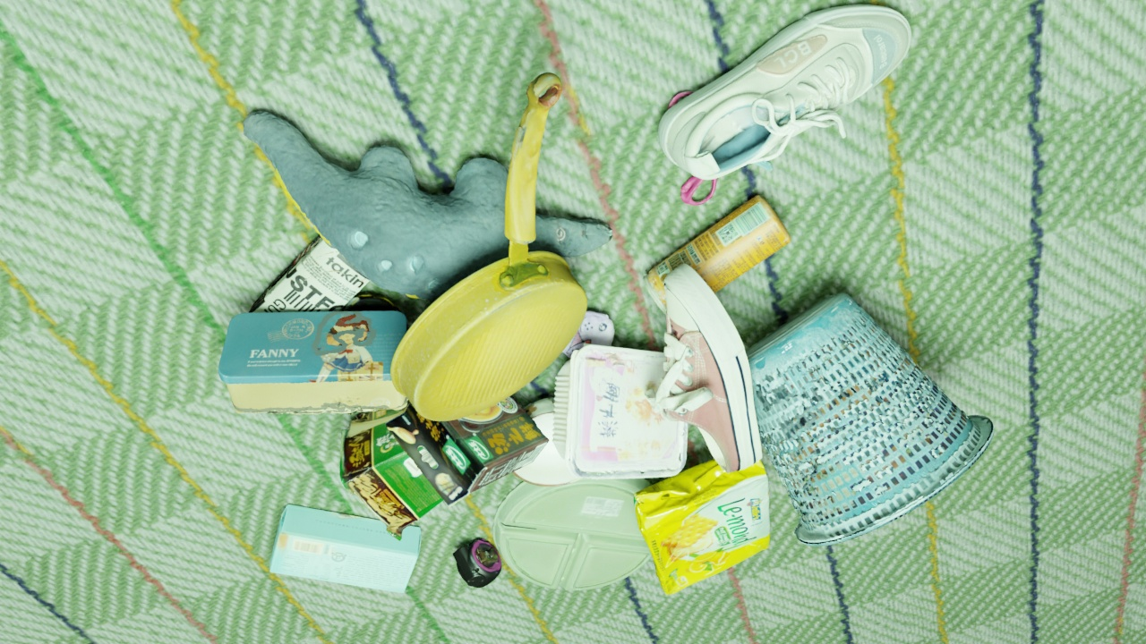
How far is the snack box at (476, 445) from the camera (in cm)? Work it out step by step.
Edge pixels: (419, 472), (514, 400)
True size ≈ 12.2 cm
Size in the image = √((514 - 419)² + (472 - 400)²) = 119 px
Focal length ≈ 820 px
Depth = focal length × true size / size in the image = 820 × 12.2 / 119 = 84.1 cm
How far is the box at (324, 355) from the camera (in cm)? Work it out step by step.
Edge pixels: (219, 359), (392, 358)
True size ≈ 16.6 cm
Size in the image = √((392 - 219)² + (359 - 358)²) = 173 px
Depth = focal length × true size / size in the image = 820 × 16.6 / 173 = 78.7 cm
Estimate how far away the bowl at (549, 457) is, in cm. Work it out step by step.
Edge pixels: (548, 397), (548, 485)
True size ≈ 10.2 cm
Size in the image = 485 - 397 = 88 px
Depth = focal length × true size / size in the image = 820 × 10.2 / 88 = 95.0 cm
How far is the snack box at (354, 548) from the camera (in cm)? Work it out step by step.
Edge pixels: (276, 537), (416, 562)
True size ≈ 17.8 cm
Size in the image = √((416 - 276)² + (562 - 537)²) = 142 px
Depth = focal length × true size / size in the image = 820 × 17.8 / 142 = 102.8 cm
